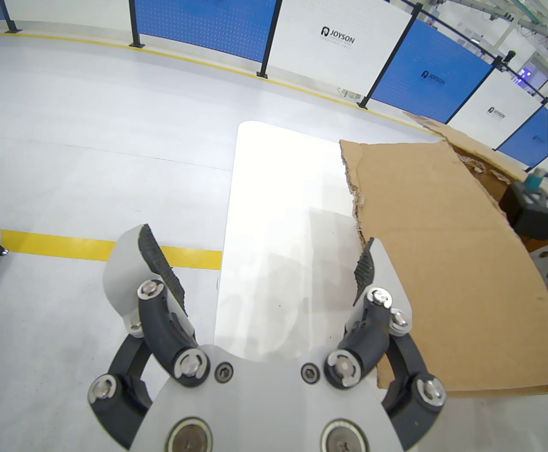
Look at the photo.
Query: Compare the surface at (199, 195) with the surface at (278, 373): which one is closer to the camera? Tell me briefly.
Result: Closer: the surface at (278, 373)
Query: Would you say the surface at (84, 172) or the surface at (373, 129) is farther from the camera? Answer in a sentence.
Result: The surface at (373, 129) is further.
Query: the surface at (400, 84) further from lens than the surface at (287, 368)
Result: Yes.
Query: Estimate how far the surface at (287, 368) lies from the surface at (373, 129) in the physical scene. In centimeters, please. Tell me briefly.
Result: Roughly 289.3 cm.
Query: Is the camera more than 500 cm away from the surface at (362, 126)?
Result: No.
